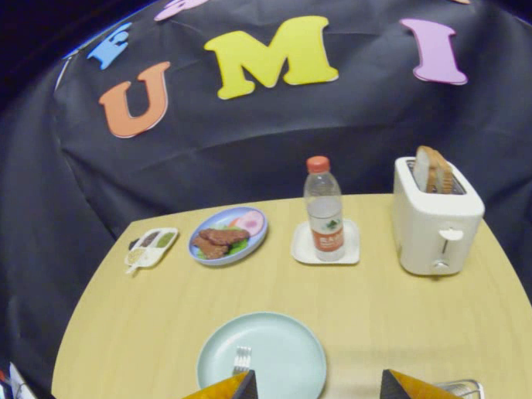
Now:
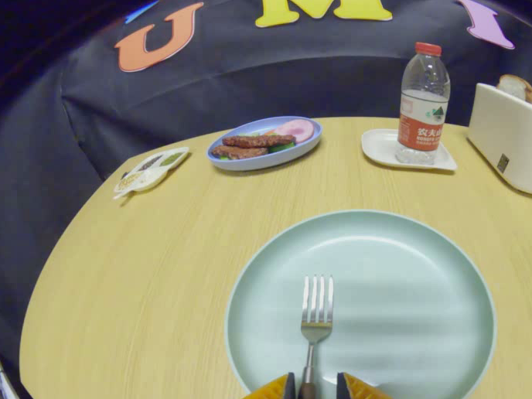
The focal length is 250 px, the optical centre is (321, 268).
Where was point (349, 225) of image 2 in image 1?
[261, 320]
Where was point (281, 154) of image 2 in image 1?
[235, 255]
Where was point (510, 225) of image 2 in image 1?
[391, 308]
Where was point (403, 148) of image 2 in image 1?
[315, 249]
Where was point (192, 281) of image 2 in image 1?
[182, 344]
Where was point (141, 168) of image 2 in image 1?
[143, 242]
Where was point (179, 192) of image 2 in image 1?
[171, 276]
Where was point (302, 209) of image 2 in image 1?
[243, 302]
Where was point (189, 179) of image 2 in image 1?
[177, 263]
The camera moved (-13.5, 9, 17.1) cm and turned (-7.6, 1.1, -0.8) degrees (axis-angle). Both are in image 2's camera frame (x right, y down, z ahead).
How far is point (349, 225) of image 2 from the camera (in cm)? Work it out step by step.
Match in image 1: (261, 320)
Lens distortion: too large to triangulate
Estimated depth ≈ 23.4 cm
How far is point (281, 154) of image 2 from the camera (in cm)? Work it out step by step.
Match in image 1: (235, 255)
Lens distortion: too large to triangulate
Estimated depth ≈ 31.9 cm
